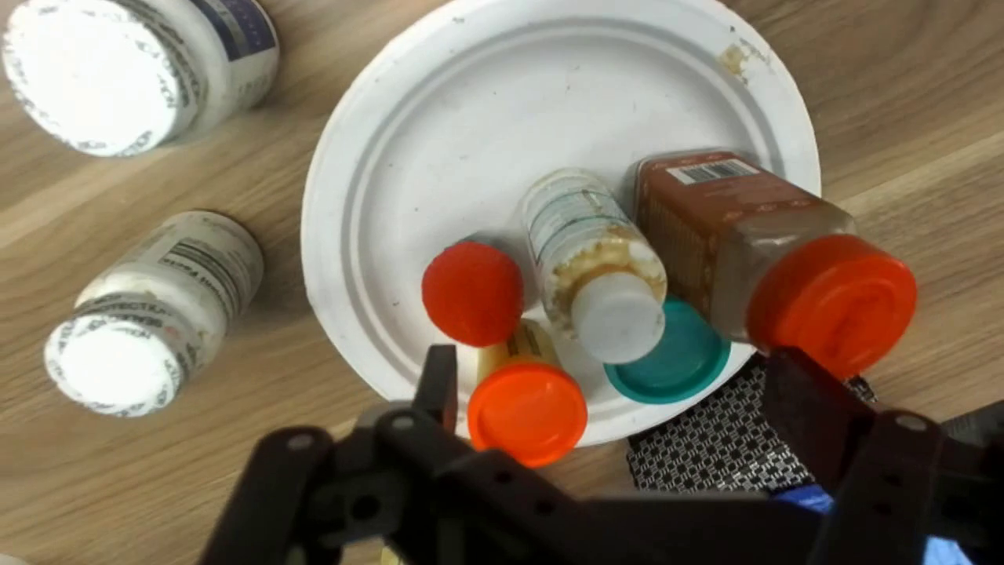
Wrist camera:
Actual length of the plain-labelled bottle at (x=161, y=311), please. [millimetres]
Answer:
Roughly 87 mm at its longest.
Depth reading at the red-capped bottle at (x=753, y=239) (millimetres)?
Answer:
Somewhere near 166 mm.
